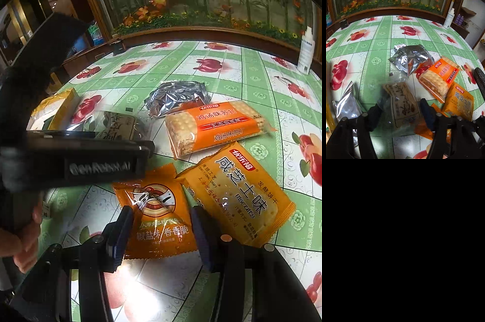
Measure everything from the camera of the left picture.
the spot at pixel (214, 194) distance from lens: 0.11 meters
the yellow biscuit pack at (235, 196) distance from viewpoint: 0.11 meters
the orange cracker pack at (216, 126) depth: 0.13 meters
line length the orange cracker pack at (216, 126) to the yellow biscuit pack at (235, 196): 0.07 meters
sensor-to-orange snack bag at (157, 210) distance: 0.12 meters
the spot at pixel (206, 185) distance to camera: 0.12 meters
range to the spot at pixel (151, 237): 0.10 meters
